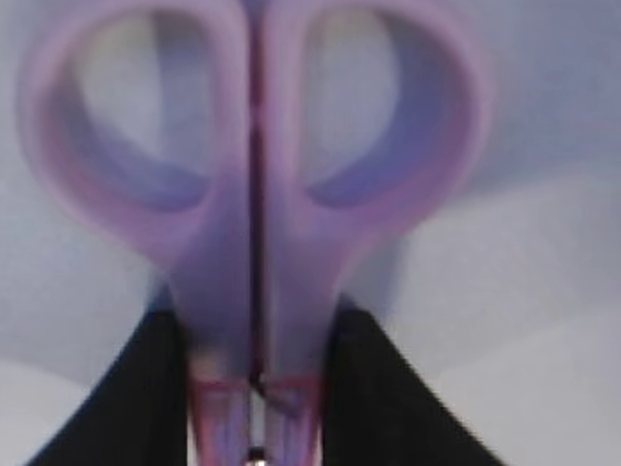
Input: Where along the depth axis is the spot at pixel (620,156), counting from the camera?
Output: 11.2 centimetres
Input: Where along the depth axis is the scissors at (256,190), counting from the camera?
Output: 10.8 centimetres
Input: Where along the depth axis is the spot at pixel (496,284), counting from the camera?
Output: 12.2 centimetres
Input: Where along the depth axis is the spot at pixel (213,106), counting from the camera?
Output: 10.0 centimetres
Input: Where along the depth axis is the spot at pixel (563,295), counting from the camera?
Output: 12.4 centimetres
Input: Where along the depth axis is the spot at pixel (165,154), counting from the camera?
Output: 10.4 centimetres
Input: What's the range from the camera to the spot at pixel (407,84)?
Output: 10.2 centimetres
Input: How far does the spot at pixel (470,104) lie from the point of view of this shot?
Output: 10.3 centimetres
